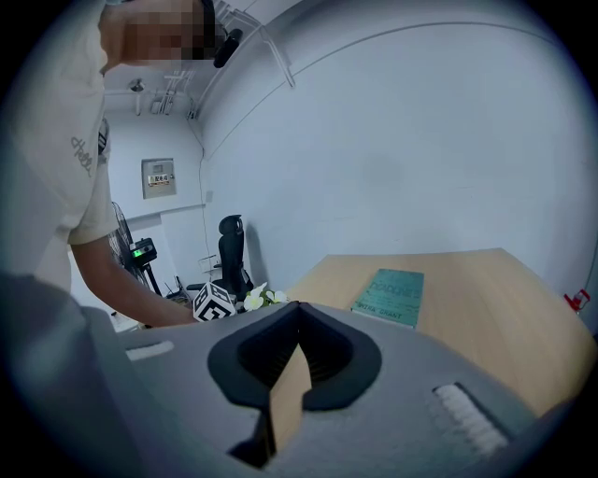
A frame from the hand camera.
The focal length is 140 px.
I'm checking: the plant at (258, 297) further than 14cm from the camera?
yes
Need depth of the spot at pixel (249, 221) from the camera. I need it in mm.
That's 1381mm.
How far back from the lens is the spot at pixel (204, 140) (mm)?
Approximately 1624mm.
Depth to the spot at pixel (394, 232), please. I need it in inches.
It's 26.6in away.
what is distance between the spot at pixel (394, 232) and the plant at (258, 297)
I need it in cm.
roughly 72.5cm
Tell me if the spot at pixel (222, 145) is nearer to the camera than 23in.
no
